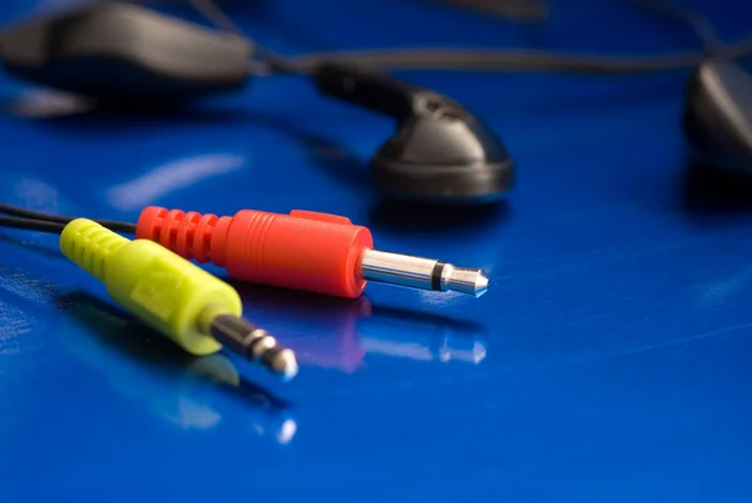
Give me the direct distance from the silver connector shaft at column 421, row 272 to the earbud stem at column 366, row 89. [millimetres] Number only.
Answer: 68
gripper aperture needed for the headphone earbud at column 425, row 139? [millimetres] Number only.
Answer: 14
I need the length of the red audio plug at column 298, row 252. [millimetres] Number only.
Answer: 39
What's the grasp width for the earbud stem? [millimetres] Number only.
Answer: 5
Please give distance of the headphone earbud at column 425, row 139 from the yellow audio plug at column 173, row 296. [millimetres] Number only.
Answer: 53
